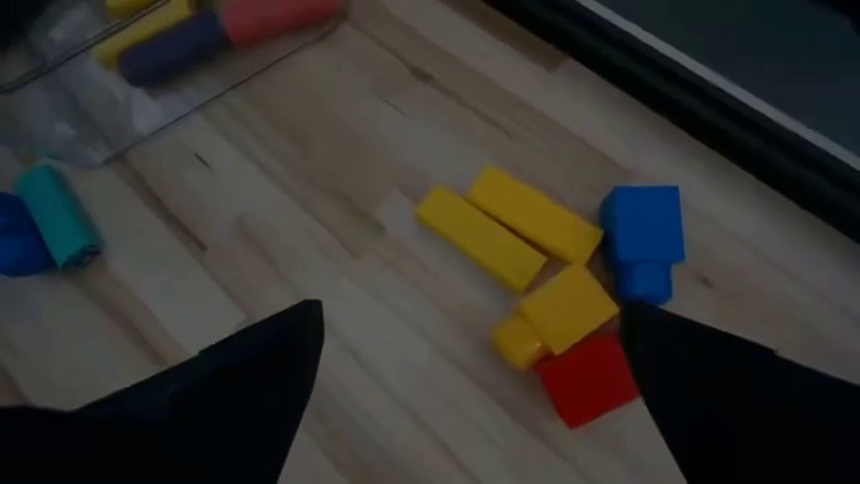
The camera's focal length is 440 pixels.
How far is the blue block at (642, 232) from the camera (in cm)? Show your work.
Physical span ≈ 3.7 cm
Endpoints: (641, 186), (643, 260)
Span in pixels = √((643 - 641)² + (260 - 186)²) = 74 px
Depth = focal length · physical span / span in pixels = 440 · 3.7 / 74 = 22.0 cm
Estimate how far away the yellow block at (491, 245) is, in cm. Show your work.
Physical span ≈ 7.3 cm
Endpoints: (427, 197), (533, 276)
Span in pixels = √((533 - 427)² + (276 - 197)²) = 132 px
Depth = focal length · physical span / span in pixels = 440 · 7.3 / 132 = 24.3 cm
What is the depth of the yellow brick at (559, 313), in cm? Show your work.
Physical span ≈ 3.8 cm
Endpoints: (536, 331), (599, 285)
Span in pixels = √((599 - 536)² + (331 - 285)²) = 78 px
Depth = focal length · physical span / span in pixels = 440 · 3.8 / 78 = 21.4 cm
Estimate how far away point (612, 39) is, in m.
0.255
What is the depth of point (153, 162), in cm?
30.0
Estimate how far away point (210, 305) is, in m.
0.272
